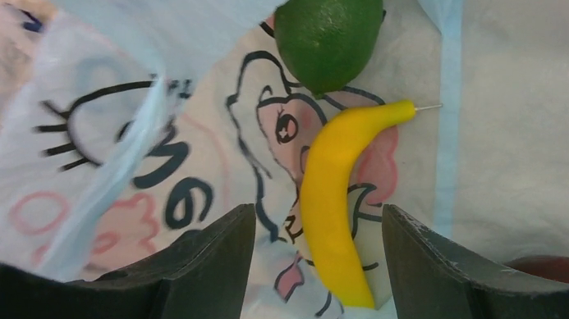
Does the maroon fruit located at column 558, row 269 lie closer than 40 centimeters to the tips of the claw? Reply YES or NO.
YES.
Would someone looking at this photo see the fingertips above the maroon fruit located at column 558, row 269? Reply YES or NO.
YES.
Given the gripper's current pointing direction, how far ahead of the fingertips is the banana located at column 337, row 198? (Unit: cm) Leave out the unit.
6.0
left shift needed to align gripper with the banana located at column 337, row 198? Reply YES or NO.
NO.
